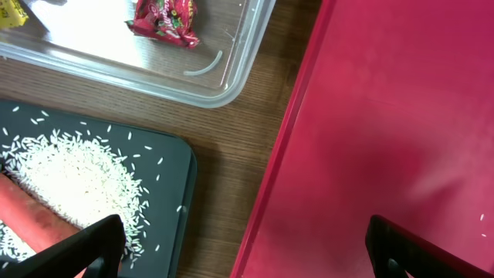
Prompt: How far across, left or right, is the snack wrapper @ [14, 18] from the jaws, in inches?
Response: Left: 7.0 inches

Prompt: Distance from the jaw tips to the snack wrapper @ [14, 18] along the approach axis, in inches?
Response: 5.5 inches

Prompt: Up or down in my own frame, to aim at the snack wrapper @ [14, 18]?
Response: Up

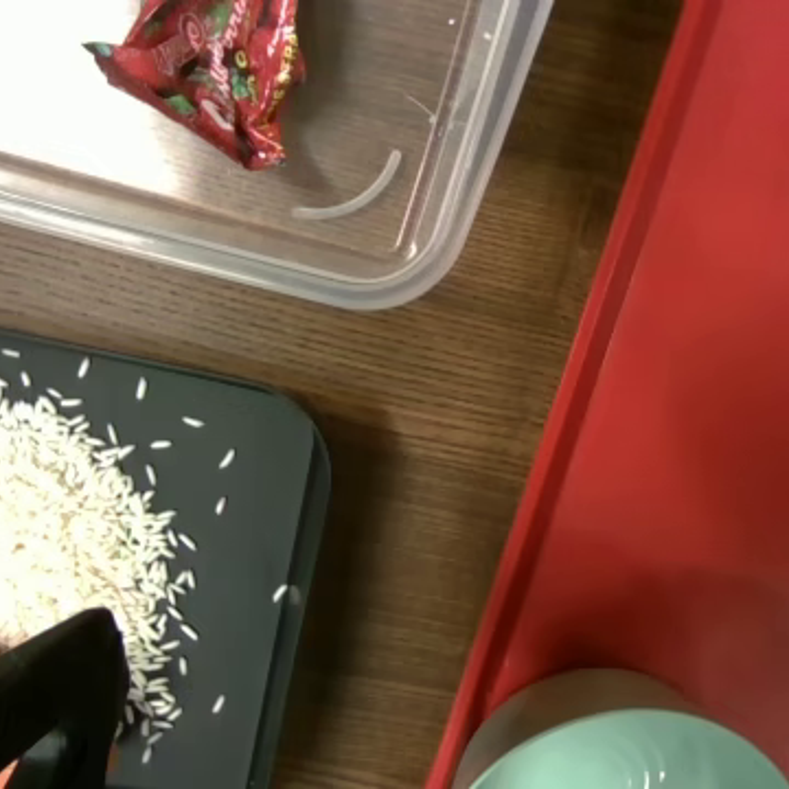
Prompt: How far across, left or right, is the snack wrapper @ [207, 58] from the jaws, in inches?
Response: Left: 2.7 inches

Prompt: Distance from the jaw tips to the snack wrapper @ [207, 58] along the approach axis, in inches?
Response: 5.1 inches

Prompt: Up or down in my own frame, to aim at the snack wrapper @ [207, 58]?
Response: Up

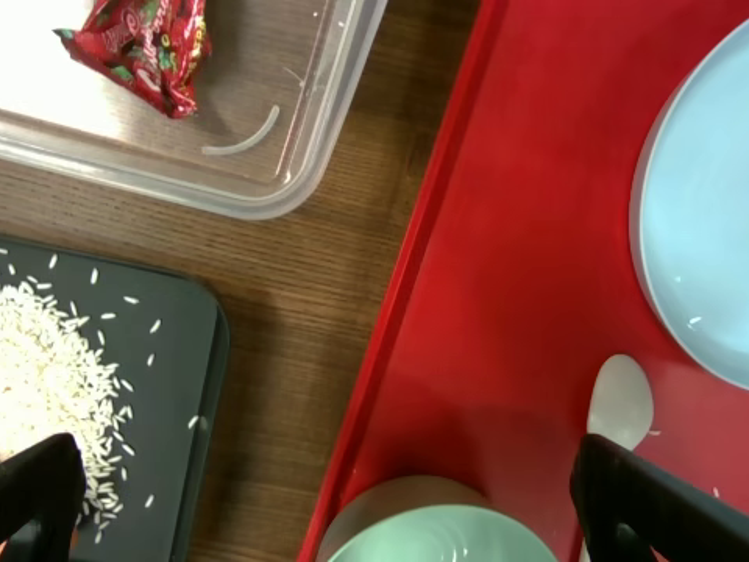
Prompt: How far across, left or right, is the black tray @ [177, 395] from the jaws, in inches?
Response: Left: 2.8 inches

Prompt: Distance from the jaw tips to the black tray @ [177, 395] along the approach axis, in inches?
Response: 4.6 inches

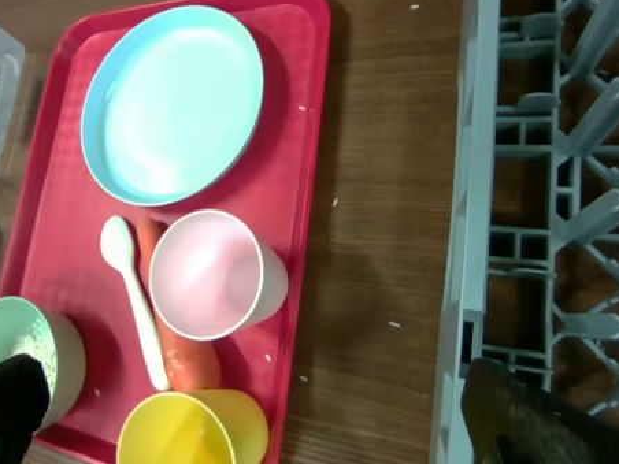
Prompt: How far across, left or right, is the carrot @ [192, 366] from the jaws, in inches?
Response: Left: 1.6 inches

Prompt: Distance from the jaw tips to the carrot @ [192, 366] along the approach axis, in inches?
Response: 6.4 inches

